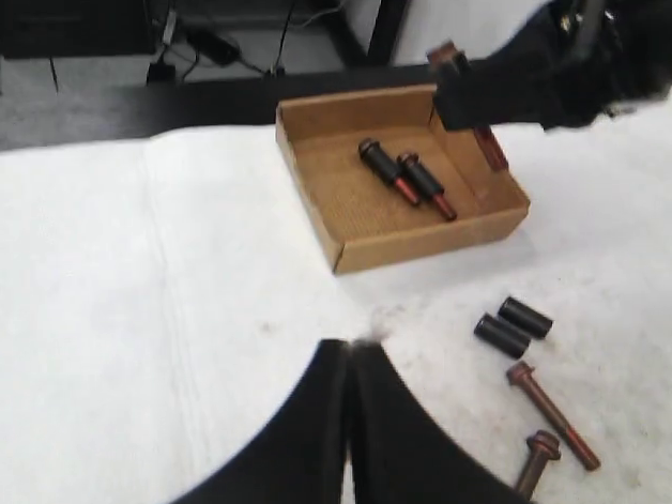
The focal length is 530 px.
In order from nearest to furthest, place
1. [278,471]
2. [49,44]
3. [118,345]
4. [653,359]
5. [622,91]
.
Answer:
[278,471], [622,91], [118,345], [653,359], [49,44]

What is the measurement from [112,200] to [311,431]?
1.169 ft

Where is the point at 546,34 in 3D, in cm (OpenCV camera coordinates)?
(8.8, -9.1, 21.9)

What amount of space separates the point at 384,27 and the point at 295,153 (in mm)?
1226

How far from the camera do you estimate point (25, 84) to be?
1509mm

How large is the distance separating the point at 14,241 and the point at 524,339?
34.8 cm

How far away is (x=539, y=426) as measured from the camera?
0.339 metres

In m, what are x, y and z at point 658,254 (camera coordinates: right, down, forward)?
(0.268, 0.002, 0.442)

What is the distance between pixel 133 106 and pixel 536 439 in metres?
0.403

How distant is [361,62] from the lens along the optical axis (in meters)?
1.693

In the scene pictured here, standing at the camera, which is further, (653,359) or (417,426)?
(653,359)

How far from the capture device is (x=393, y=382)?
0.313 ft

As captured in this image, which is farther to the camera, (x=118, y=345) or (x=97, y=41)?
(x=97, y=41)

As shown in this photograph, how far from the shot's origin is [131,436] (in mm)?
299

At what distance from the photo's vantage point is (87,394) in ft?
1.012

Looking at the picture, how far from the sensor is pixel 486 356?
36.1cm

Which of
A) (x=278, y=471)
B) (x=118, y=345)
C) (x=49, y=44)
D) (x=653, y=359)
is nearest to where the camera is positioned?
(x=278, y=471)

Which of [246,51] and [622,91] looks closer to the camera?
[622,91]

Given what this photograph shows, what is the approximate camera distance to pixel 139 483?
28.7 centimetres

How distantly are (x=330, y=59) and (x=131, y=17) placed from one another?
0.632 m

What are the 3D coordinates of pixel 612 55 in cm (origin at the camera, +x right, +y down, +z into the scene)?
(10.7, -7.6, 20.3)

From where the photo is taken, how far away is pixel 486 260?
41.1cm

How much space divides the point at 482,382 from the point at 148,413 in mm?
207
